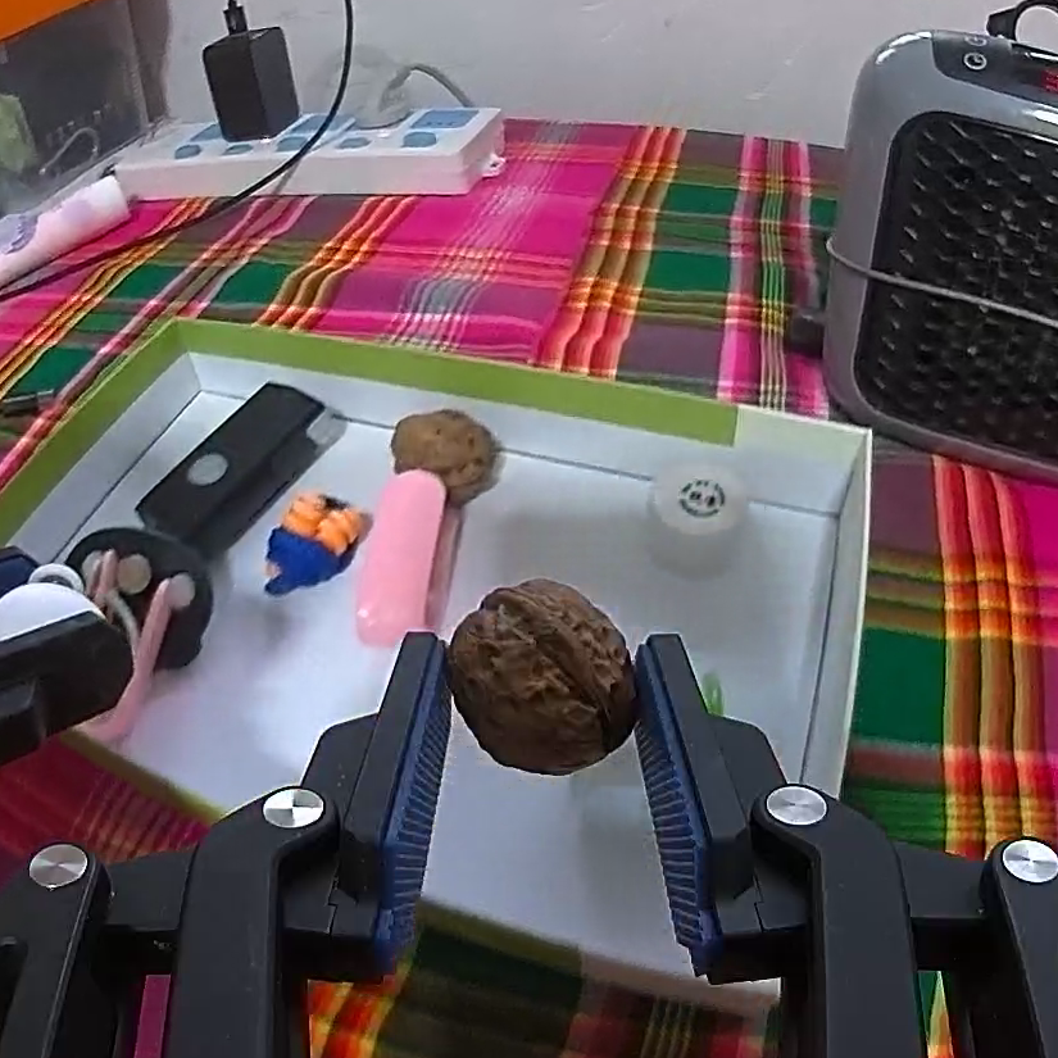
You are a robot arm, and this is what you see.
Prompt: If I tell someone standing where the camera is to look right of the grey heater to find the dark walnut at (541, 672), is that correct advice?
A. yes
B. no
Response: B

Prompt: With the photo rotated by two full turns, is the dark walnut to the right or left of the grey heater?
A. left
B. right
Response: A

Prompt: After mirroring the image top-to-bottom, which would appear higher, the grey heater or the dark walnut?
A. the grey heater
B. the dark walnut
Response: B

Prompt: In a depth map coloured red for near and blue for far, would the dark walnut be bluer than the grey heater?
A. no
B. yes
Response: A

Prompt: A horizontal line sweeps up the photo from the bottom edge. Which of the grey heater or the dark walnut does it touch first?
A. the grey heater
B. the dark walnut
Response: B

